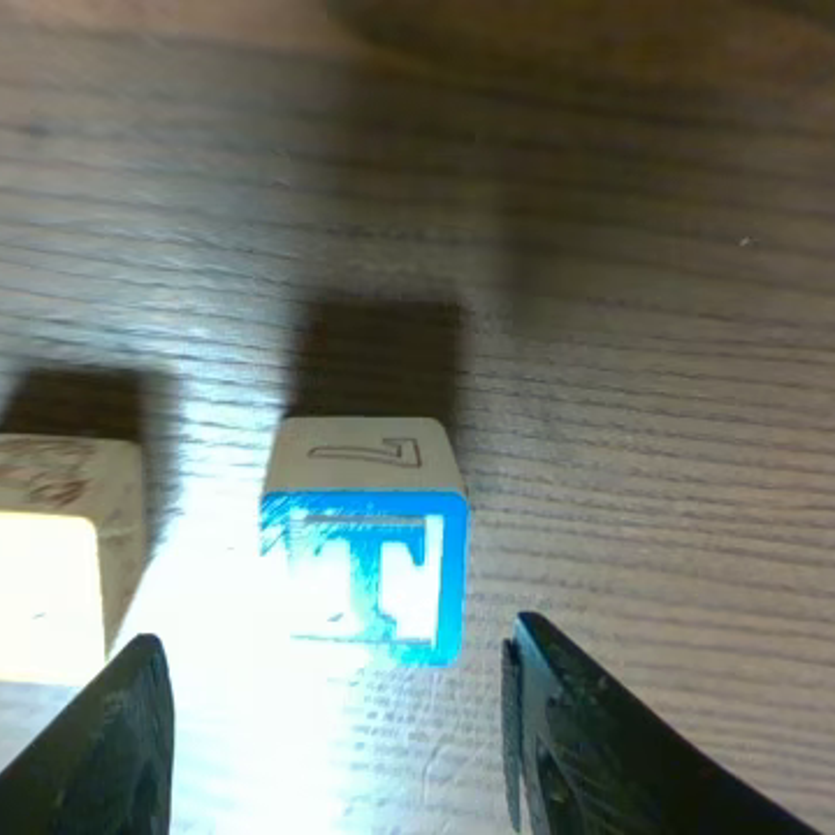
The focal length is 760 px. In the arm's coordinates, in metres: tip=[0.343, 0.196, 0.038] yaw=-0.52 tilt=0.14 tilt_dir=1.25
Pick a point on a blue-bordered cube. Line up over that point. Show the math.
Blue-bordered cube: pixel (365, 513)
Going straight down, the gripper lands at: (322, 618)
Gap right in the image ≈ 0.006 m
Gap up in the image ≈ 0.017 m
Image right, in the arm's axes = (cos(yaw), sin(yaw)) = (cos(-0.52), sin(-0.52)) = (0.868, -0.497)
Image up, in the arm's axes = (-sin(yaw), cos(yaw)) = (0.497, 0.868)
Move = gap right × image right + gap up × image up = 0.006 × (0.868, -0.497) + 0.017 × (0.497, 0.868) = (0.014, 0.012) m
Target = tip + move = (0.343, 0.196) + (0.014, 0.012) = (0.357, 0.208) m
Distance to move = √(0.014² + 0.012²) = 0.018 m
Lined up to begin with (within 0.02 m)? 0.018 < 0.02, so yes
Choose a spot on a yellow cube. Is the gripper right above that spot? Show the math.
Yellow cube: pixel (19, 534)
Going straight down, the gripper lands at: (322, 618)
Gap right in the image ≈ -0.046 m
Gap up in the image ≈ 0.012 m
Image right, in the arm's axes = (cos(yaw), sin(yaw)) = (cos(-0.52), sin(-0.52)) = (0.868, -0.497)
Image up, in the arm's axes = (-sin(yaw), cos(yaw)) = (0.497, 0.868)
Move = gap right × image right + gap up × image up = -0.046 × (0.868, -0.497) + 0.012 × (0.497, 0.868) = (-0.034, 0.033) m
Target = tip + move = (0.343, 0.196) + (-0.034, 0.033) = (0.309, 0.229) m
Distance to move = √((-0.034)² + 0.033²) = 0.047 m
Lined up (within 0.02 m)? 0.047 ≥ 0.02, so no
